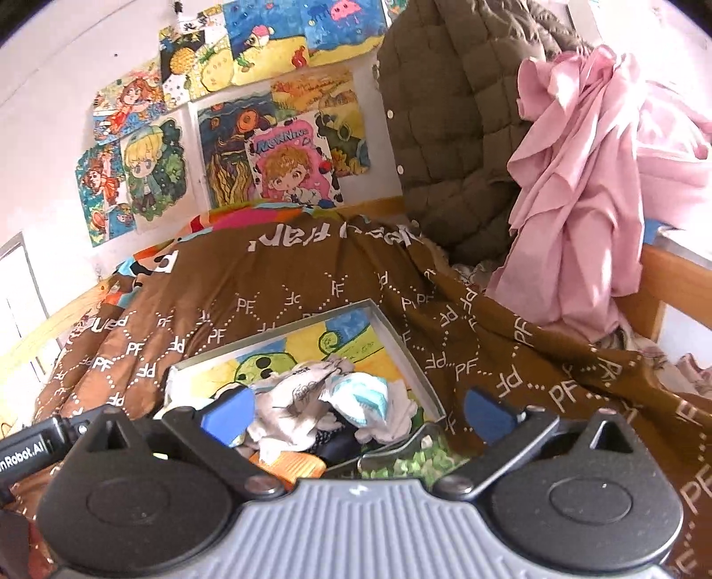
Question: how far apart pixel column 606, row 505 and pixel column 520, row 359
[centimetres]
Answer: Around 30.2 cm.

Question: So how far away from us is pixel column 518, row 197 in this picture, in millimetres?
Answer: Looks like 445 mm.

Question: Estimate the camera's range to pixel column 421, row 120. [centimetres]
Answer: The camera is 60.2 cm from pixel column 421, row 120.

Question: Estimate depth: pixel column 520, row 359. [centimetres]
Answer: About 31.5 cm.

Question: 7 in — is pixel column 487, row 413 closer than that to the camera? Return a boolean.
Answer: true

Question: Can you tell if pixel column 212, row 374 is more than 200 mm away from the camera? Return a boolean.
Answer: true

